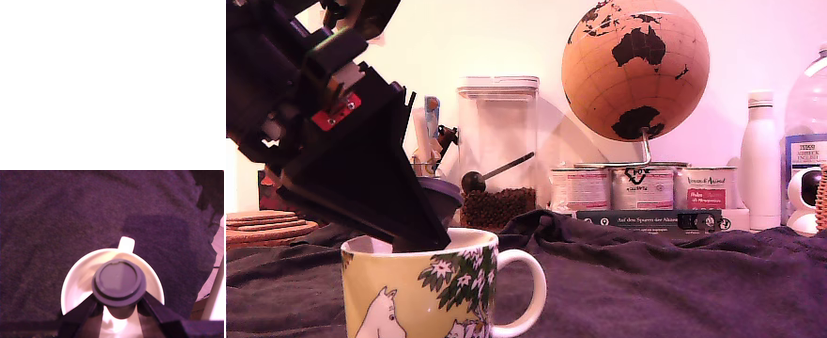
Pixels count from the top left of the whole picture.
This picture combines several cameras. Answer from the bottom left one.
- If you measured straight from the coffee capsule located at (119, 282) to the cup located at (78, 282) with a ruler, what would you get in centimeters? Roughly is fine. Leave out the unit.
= 6
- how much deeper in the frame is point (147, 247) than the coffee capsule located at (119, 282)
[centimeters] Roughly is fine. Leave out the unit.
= 14
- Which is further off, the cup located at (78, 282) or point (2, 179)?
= point (2, 179)
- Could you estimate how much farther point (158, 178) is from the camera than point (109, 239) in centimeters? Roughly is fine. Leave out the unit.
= 5
